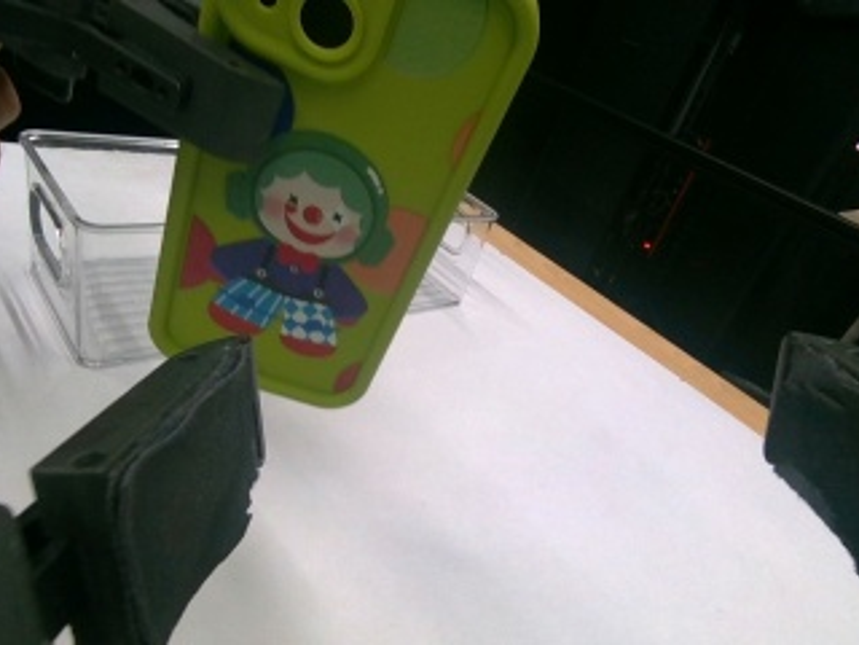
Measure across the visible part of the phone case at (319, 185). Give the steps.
True span ≈ 7.6 cm
Edge pixels: (179, 161), (454, 208)
Span in pixels = √((454 - 179)² + (208 - 161)²) = 279 px
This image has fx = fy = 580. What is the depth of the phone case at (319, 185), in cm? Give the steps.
Distance from the camera = focal length · true span / span in pixels = 580 · 7.6 / 279 = 15.8 cm
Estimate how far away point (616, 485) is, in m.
0.318
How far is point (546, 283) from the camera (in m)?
0.571
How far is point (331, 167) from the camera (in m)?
0.158
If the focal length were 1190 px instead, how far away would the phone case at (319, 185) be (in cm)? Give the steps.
Distance from the camera = focal length · true span / span in pixels = 1190 · 7.6 / 279 = 32.4 cm
